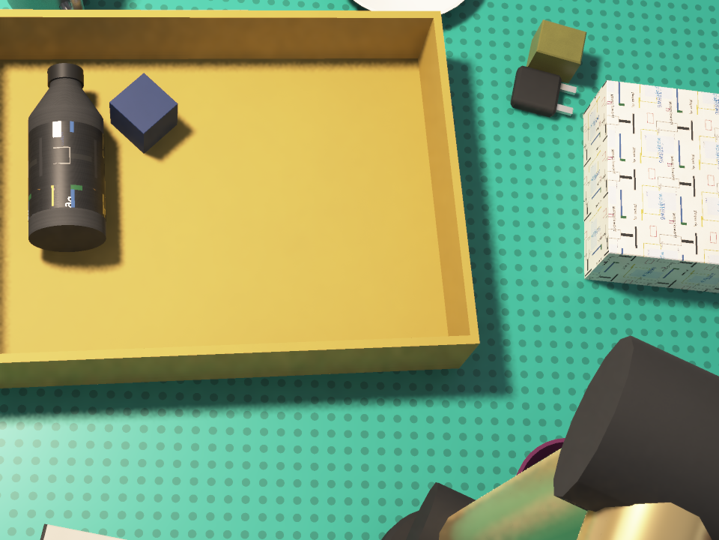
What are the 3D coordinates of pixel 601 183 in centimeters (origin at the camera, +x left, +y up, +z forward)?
(-20.9, 7.5, 112.5)

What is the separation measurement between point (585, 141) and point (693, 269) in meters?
0.160

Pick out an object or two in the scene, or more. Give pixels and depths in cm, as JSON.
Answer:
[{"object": "cube", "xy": [143, 112], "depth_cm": 109.2}, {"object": "block", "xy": [556, 49], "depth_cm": 117.6}]

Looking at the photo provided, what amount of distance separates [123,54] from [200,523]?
16.26 inches

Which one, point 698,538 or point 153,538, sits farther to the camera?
point 153,538

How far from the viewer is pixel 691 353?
44.89 inches

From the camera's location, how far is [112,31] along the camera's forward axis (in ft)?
3.620

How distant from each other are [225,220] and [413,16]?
239 mm

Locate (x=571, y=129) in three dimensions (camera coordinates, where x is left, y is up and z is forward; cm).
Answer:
(-19.4, 12.9, 119.7)

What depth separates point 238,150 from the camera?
1.138 m

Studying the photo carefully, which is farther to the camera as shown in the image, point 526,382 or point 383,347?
point 526,382

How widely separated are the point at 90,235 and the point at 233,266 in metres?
0.123

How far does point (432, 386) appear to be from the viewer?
3.592 ft

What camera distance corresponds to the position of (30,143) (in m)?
1.064

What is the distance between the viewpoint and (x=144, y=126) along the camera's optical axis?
1.088m

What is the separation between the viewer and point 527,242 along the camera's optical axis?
3.781ft

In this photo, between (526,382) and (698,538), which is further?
(526,382)

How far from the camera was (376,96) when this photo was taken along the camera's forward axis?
1.175 meters
